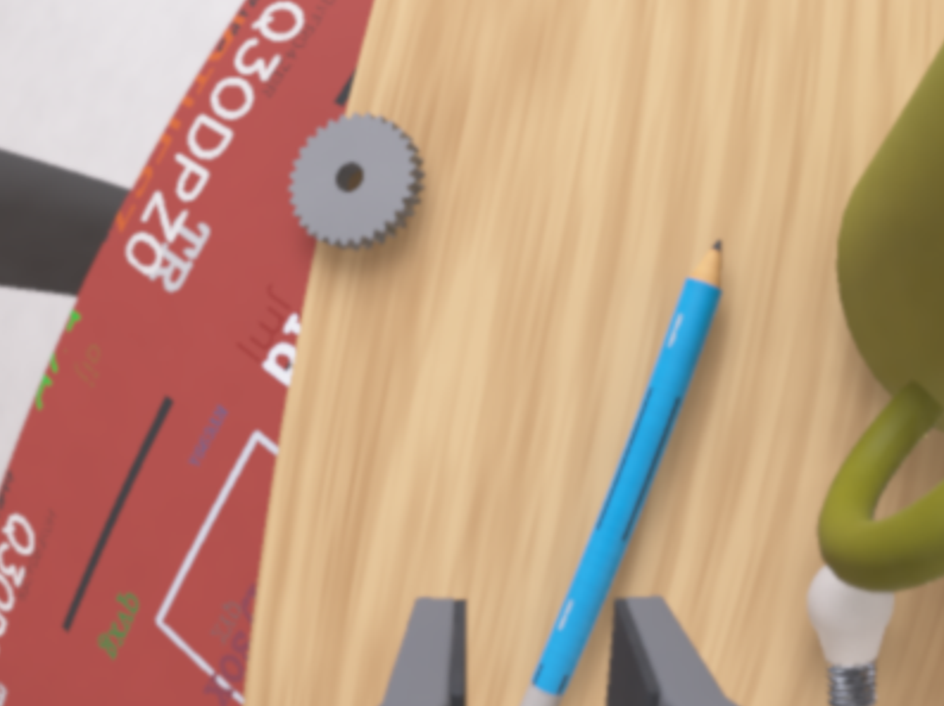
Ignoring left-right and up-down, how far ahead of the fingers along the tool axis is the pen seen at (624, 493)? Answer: 5 cm.
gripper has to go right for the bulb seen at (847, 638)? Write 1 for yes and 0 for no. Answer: 1
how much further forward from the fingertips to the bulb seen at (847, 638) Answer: 2 cm.
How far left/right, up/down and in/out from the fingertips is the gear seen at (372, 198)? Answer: 4 cm left, 8 cm up and 8 cm forward.
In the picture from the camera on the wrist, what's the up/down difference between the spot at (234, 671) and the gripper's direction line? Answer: 5 cm down.
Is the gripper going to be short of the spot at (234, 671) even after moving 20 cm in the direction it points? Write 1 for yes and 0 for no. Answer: 0
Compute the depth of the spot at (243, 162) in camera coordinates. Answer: 20 cm.
